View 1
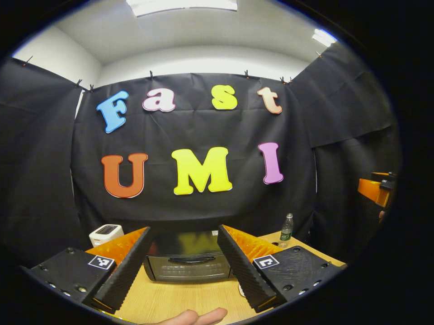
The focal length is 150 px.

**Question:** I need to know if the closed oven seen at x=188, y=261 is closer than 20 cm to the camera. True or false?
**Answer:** False.

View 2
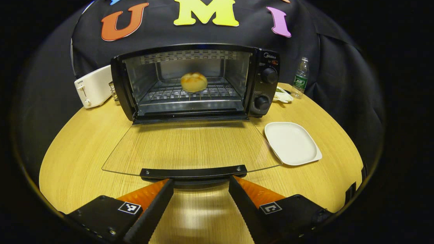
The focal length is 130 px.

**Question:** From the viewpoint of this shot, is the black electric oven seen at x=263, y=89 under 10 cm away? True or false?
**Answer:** False.

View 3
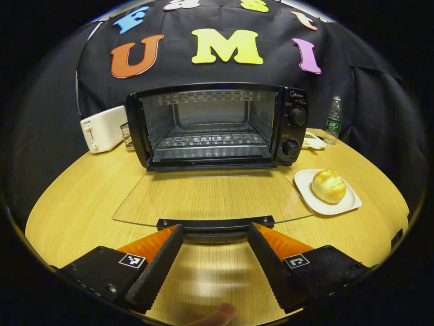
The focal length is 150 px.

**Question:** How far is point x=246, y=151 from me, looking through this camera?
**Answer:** 30.6 cm.

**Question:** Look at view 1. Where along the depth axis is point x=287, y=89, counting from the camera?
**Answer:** 104.6 cm.

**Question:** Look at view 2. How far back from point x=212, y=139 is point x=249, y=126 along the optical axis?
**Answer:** 4.3 cm.

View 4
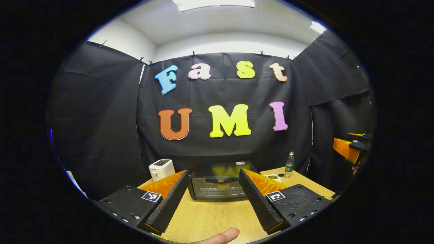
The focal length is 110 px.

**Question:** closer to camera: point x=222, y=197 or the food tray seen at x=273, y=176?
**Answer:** Point x=222, y=197.

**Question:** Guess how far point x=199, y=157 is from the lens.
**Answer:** 83.4 cm.

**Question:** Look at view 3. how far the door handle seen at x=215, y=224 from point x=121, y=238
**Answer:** 15.5 cm.

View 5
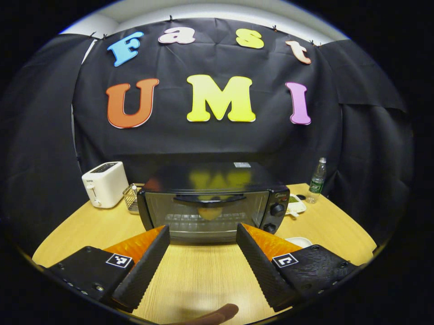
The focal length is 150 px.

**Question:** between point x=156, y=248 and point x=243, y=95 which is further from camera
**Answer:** Point x=243, y=95.

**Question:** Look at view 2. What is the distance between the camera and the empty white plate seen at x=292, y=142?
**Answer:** 25.5 cm.

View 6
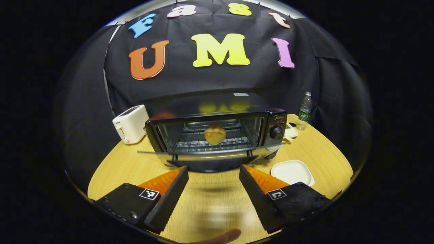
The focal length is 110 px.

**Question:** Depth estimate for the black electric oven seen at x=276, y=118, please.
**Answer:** 21.5 cm.

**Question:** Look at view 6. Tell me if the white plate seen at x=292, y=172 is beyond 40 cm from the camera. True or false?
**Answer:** False.

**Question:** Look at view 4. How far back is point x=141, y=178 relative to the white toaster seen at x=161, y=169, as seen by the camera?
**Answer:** 16.2 cm.

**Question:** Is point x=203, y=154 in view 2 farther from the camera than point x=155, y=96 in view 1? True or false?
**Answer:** False.

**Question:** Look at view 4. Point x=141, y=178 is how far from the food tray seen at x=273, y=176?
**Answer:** 114.8 cm.

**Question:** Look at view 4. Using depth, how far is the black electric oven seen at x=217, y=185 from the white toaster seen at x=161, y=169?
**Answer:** 38.0 cm.

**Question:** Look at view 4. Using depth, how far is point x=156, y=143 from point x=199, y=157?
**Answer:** 43.4 cm.

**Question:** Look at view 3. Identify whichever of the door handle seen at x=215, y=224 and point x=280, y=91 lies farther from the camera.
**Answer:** Point x=280, y=91.

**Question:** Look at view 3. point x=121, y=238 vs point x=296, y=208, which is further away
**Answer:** Point x=296, y=208.

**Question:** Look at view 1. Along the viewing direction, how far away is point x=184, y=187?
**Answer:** 78.1 cm.

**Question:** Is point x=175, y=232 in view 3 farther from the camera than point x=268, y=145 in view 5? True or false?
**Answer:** False.

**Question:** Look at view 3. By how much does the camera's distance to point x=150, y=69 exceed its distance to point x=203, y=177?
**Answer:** 19.6 cm.

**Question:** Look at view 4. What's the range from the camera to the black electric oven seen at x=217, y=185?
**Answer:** 42.8 cm.

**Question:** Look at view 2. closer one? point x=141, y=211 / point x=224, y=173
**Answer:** Point x=141, y=211.

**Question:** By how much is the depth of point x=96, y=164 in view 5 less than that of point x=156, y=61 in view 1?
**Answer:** 33.6 cm.

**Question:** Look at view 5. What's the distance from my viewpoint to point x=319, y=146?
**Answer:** 73.7 cm.

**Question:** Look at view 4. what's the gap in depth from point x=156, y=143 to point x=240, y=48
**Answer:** 15.7 cm.

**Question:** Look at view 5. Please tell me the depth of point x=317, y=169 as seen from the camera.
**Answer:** 48.0 cm.

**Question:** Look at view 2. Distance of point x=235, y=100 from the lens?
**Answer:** 28.6 cm.

